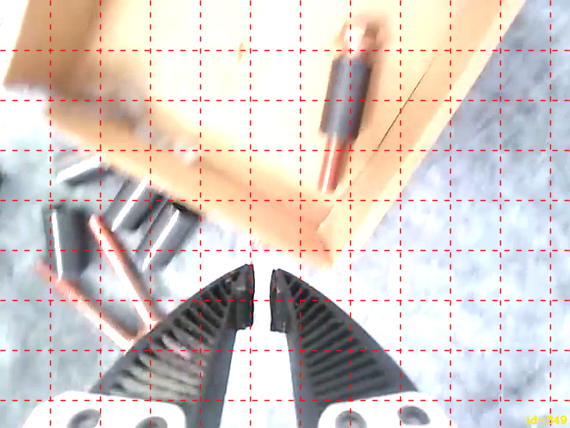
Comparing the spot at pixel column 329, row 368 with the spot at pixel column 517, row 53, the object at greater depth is the spot at pixel column 517, row 53.
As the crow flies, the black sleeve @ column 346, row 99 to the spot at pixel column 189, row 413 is 0.15 meters.
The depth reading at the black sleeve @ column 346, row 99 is 0.19 meters.
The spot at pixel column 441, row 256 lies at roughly 0.22 meters from the camera.
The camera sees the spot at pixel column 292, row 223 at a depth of 0.20 meters.
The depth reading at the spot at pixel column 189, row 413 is 0.08 meters.
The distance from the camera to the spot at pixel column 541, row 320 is 0.23 meters.
